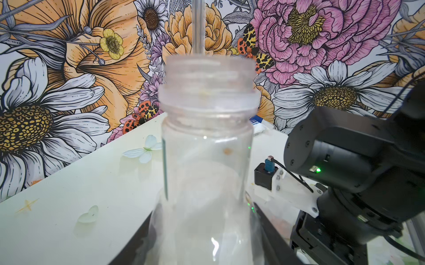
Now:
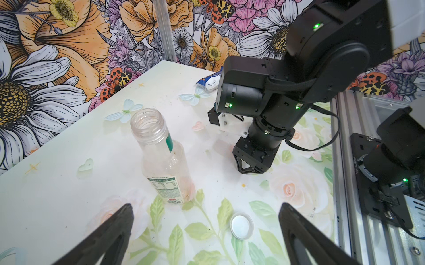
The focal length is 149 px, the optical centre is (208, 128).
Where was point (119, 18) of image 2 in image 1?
[160, 56]
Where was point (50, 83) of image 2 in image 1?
[77, 110]
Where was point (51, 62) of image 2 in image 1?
[85, 90]
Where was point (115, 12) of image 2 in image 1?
[157, 51]
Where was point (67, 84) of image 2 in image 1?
[94, 112]
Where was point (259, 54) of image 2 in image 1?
[296, 108]
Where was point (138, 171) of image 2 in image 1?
hidden
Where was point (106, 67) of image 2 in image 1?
[136, 100]
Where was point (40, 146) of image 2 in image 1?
[45, 177]
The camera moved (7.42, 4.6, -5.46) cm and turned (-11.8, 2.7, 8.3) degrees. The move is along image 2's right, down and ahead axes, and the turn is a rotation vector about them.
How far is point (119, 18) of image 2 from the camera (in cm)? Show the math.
Same point in image 1: (160, 56)
Lens distortion: small, but non-square pixels can throw off triangulation
Estimated depth: about 51.1 cm
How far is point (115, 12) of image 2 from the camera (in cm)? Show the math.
Same point in image 1: (157, 51)
Lens distortion: small, but non-square pixels can throw off triangulation
Estimated depth: about 49.1 cm
